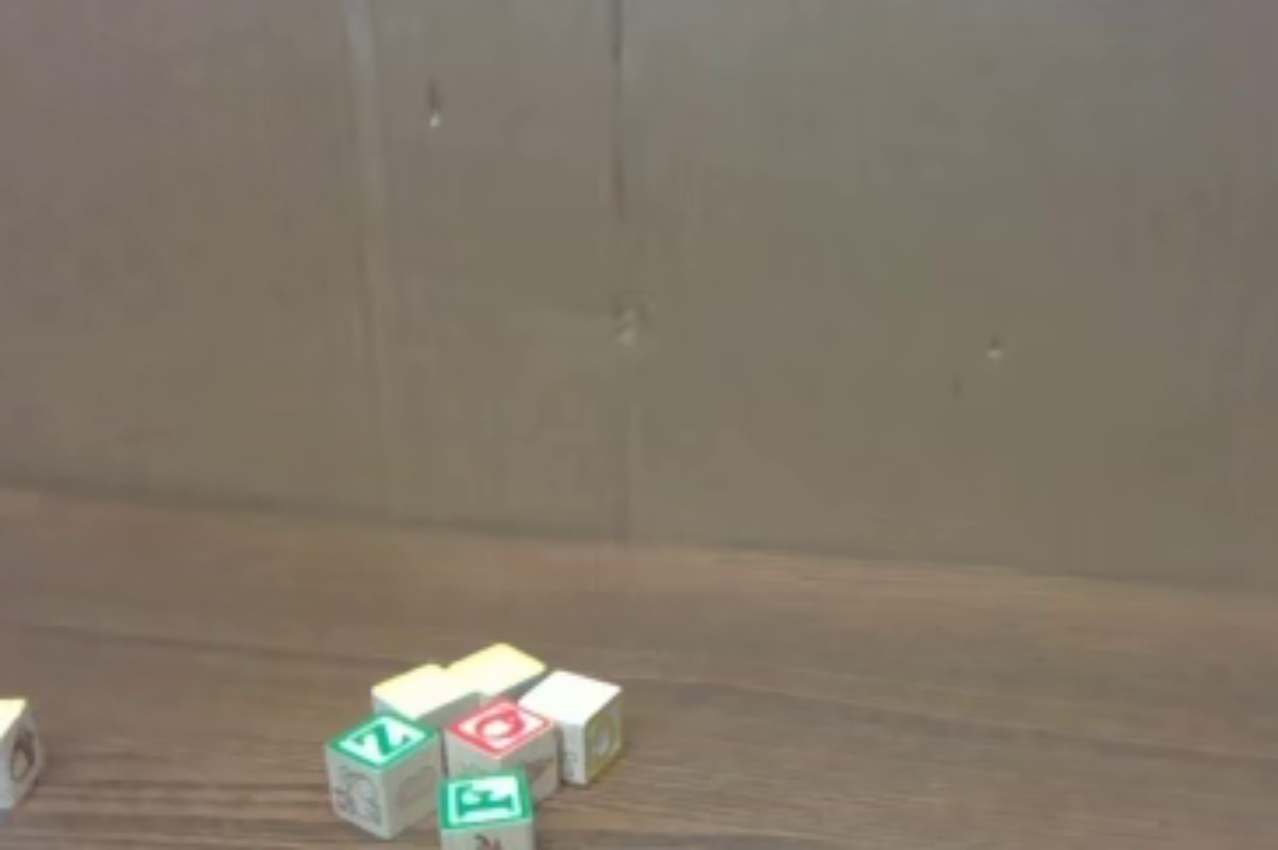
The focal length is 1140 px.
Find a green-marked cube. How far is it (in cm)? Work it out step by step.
Position in the image: (386, 757)
Edges: (385, 715), (385, 837)
Apparent span = 837 - 715 = 122 px
Real span ~ 4.4 cm
Depth = focal length * real span / apparent span = 1140 * 4.4 / 122 = 41.1 cm
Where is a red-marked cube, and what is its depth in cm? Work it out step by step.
Position in the image: (505, 736)
Edges: (446, 728), (554, 758)
Apparent span = sqrt((554 - 446)**2 + (758 - 728)**2) = 112 px
Real span ~ 4.1 cm
Depth = focal length * real span / apparent span = 1140 * 4.1 / 112 = 41.7 cm
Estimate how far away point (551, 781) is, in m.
0.433
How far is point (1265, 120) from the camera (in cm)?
51.0
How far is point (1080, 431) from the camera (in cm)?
58.2
